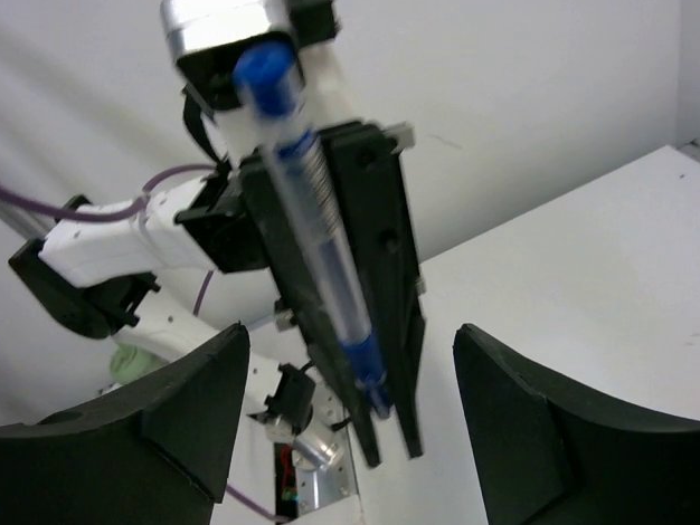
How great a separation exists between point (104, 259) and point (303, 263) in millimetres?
288

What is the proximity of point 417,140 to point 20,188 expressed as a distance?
2.211 feet

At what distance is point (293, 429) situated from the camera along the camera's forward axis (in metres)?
0.572

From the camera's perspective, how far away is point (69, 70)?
0.637 m

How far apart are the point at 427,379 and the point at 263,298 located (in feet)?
1.436

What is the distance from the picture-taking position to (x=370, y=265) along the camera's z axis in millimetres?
174

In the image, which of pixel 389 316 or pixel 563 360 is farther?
pixel 563 360

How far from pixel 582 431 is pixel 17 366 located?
1174mm

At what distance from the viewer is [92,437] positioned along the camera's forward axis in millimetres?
61

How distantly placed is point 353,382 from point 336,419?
536mm

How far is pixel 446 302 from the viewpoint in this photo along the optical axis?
2.467 feet

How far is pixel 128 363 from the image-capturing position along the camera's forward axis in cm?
80.4

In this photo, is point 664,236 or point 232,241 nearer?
point 232,241

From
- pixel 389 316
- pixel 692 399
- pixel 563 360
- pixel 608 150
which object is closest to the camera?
pixel 389 316

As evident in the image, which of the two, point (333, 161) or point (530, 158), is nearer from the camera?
point (333, 161)

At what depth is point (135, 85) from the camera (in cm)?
66.3

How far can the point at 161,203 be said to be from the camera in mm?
347

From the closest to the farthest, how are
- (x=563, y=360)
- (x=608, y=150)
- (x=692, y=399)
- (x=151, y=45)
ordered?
(x=692, y=399) < (x=563, y=360) < (x=151, y=45) < (x=608, y=150)

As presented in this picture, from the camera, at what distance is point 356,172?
17.2 cm

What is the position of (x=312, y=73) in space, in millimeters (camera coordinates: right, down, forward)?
(-15, -76, 176)

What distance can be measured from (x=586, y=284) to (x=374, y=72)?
0.470 meters

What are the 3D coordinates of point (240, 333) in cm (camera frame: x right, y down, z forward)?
(-3.4, 2.2, 13.7)

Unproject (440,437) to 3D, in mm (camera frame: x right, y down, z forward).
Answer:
(123, 239, 592)
